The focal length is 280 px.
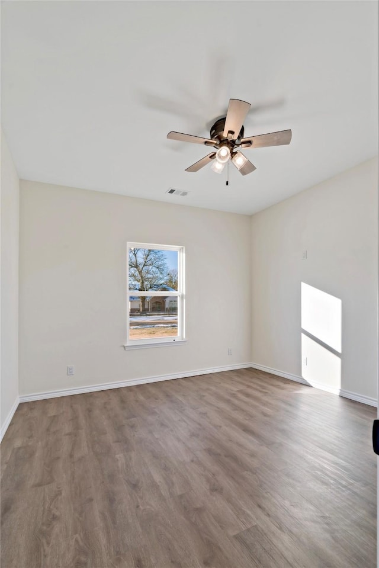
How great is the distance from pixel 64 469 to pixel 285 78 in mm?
3287

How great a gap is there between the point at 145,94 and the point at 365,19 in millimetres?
1464

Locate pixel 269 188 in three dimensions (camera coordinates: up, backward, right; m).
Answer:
(1.37, -4.02, 1.15)

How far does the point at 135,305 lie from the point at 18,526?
2925 millimetres

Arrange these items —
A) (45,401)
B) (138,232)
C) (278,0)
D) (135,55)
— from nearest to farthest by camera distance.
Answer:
(278,0)
(135,55)
(45,401)
(138,232)

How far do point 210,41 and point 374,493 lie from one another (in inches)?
119

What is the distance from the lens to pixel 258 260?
5.08 metres

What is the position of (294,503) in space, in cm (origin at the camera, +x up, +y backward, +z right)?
(-133, -170, 64)

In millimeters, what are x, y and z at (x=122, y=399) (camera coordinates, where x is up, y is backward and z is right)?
(-1451, -3514, -845)

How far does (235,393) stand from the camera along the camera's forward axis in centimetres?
371

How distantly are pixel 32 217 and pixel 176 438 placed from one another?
3148mm

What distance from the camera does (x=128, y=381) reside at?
13.3 ft

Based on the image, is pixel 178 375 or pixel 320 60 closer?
pixel 320 60

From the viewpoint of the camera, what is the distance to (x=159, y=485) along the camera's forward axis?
6.19 feet

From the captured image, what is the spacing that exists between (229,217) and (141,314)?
2.33 meters

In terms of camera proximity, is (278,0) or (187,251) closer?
(278,0)

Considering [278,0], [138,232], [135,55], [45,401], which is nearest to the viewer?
[278,0]

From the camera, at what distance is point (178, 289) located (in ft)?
15.2

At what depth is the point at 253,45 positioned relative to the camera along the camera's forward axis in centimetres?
177

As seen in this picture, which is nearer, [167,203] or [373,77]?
[373,77]

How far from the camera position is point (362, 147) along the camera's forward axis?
9.86 ft

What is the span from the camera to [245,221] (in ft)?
17.1

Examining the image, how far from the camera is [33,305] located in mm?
3557
